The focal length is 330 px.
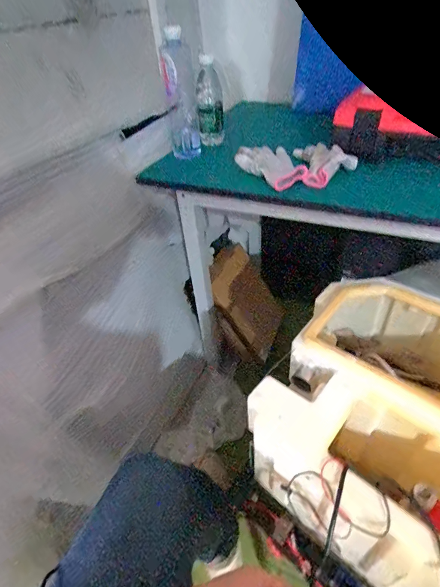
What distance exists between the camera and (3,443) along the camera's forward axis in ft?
1.66

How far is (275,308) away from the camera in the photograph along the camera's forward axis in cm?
120.5

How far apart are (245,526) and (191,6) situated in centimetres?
135.8

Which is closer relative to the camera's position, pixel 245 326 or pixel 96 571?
pixel 96 571

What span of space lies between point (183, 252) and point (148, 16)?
22.04 inches

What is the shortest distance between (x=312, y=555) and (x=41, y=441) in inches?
21.26

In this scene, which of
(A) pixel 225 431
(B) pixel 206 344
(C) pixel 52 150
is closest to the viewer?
(C) pixel 52 150

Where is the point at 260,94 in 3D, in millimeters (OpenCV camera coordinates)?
(149, -742, 1239)

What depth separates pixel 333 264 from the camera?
118.0cm

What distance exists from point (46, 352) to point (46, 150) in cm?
32.9

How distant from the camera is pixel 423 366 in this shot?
2.257 feet

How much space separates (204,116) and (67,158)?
0.35 m

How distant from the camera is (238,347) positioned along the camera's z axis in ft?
3.73

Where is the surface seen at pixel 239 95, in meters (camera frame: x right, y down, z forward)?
(0.069, -0.710, 1.196)

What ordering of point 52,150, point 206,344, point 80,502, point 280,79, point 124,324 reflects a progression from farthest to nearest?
1. point 280,79
2. point 206,344
3. point 124,324
4. point 80,502
5. point 52,150

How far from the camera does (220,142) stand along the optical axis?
2.715ft

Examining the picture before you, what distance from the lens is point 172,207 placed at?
827 millimetres

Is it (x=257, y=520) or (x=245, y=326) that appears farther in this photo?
(x=245, y=326)

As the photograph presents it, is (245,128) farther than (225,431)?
No

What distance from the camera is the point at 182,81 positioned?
2.265 ft

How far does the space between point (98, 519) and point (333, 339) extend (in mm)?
563

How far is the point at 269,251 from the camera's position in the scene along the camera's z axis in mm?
1196

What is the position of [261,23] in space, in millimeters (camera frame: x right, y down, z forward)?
(135, -879, 1083)
